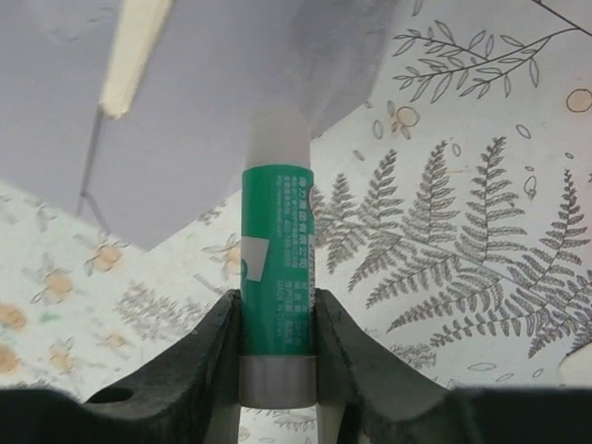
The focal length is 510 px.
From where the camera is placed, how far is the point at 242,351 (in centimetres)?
12.6

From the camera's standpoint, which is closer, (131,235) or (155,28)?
(155,28)

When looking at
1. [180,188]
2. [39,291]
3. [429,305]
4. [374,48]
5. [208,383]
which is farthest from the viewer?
[39,291]

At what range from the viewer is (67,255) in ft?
0.76

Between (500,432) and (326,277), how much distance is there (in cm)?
19.1

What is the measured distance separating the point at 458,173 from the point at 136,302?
159 mm

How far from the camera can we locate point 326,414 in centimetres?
10.5

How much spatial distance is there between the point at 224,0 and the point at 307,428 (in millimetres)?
227

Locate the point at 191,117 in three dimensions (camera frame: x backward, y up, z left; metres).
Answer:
(-0.186, 0.039, 0.039)

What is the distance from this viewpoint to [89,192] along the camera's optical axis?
0.21 meters

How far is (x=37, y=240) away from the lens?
22.7 centimetres

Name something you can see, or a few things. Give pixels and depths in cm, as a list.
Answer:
- envelope (16, 101): 19.0 cm
- green glue stick (279, 241): 12.5 cm

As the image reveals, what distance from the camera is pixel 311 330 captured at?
4.99 inches

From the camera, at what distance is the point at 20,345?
0.27 meters

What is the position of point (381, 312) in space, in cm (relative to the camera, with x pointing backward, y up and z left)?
(-23.1, -4.2, -3.9)

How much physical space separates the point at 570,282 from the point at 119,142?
192 mm

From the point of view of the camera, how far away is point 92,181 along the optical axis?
0.676 feet

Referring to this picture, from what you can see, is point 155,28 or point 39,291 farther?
point 39,291
